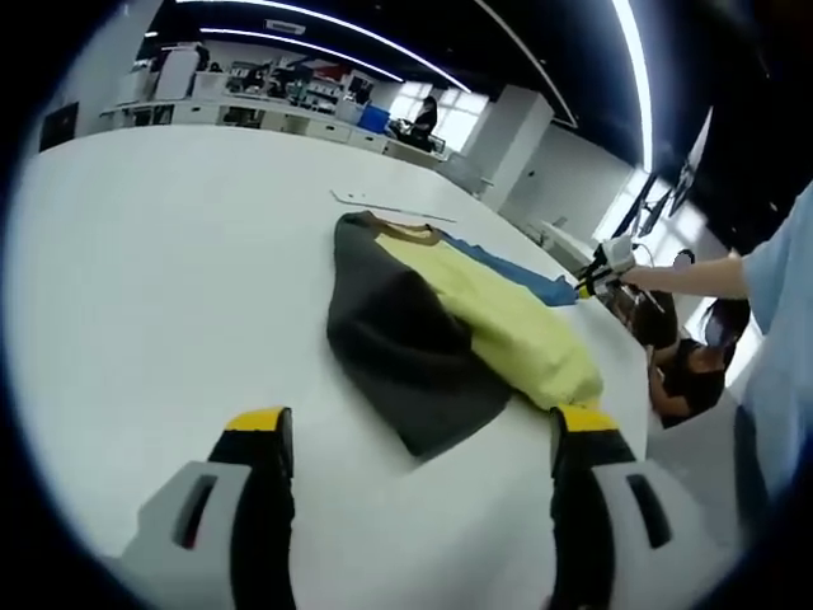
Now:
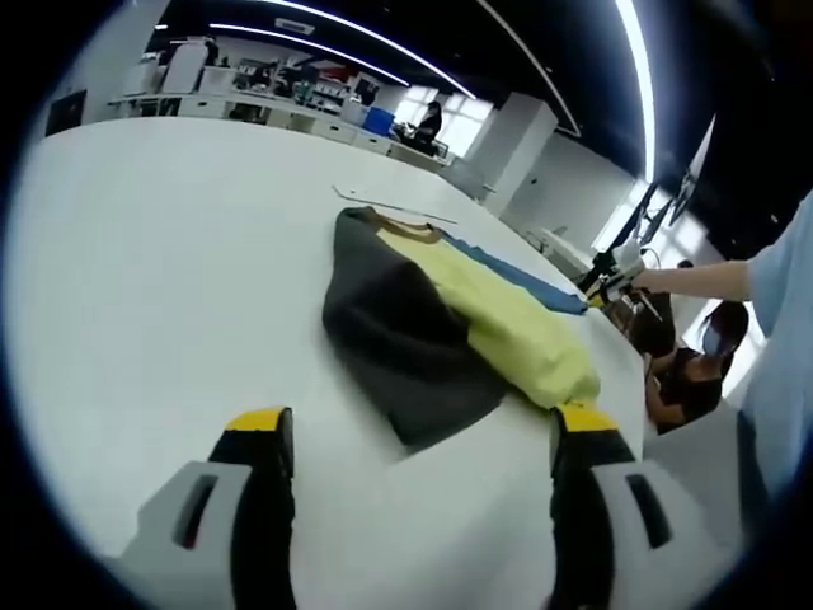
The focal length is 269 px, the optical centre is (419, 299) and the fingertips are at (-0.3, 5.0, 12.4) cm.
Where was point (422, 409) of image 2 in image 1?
[428, 418]
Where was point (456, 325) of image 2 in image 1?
[459, 334]
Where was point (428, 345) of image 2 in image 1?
[432, 354]
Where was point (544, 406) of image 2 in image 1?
[545, 407]
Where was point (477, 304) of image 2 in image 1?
[479, 310]
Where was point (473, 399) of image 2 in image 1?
[477, 406]
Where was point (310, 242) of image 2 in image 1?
[311, 248]
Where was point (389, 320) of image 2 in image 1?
[392, 333]
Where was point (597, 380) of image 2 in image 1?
[600, 381]
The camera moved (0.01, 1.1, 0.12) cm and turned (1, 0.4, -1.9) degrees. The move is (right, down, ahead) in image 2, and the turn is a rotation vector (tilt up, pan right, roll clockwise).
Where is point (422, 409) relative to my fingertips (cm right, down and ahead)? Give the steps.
Match in image 1: (428, 418)
Lens distortion: too large to triangulate
Depth ≈ 15.2 cm
Right of the camera ≈ 0.2 cm
Down from the camera ≈ 6.6 cm
Offset = (right, down, depth) - fingertips = (0.2, 6.6, 15.2) - (-0.3, 5.0, 12.4) = (0.5, 1.6, 2.8) cm
Between the fingers? no
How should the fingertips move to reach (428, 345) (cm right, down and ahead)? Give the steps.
Match in image 1: (432, 354)
Lens distortion: too large to triangulate
Depth ≈ 18.6 cm
Right of the camera = (x - centre x) · depth / focal length = (428 - 419) · 18.6 / 269 = 0.6 cm
Down from the camera = (y - centre y) · depth / focal length = (345 - 299) · 18.6 / 269 = 3.2 cm
Offset = (right, down, depth) - fingertips = (0.6, 3.2, 18.6) - (-0.3, 5.0, 12.4) = (0.9, -1.8, 6.2) cm
Between the fingers? no
